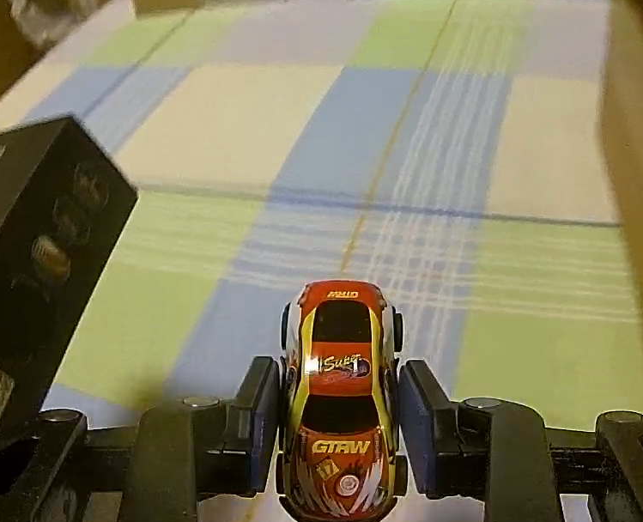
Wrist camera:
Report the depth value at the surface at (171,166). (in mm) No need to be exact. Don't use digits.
four hundred seventy-five millimetres
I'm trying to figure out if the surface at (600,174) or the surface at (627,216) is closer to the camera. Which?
the surface at (627,216)
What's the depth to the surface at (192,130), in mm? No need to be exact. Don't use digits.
five hundred eight millimetres
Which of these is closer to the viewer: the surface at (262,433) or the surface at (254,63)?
the surface at (262,433)
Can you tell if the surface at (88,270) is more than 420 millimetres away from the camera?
no
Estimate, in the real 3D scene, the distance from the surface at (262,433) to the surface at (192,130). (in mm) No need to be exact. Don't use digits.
four hundred thirty-three millimetres
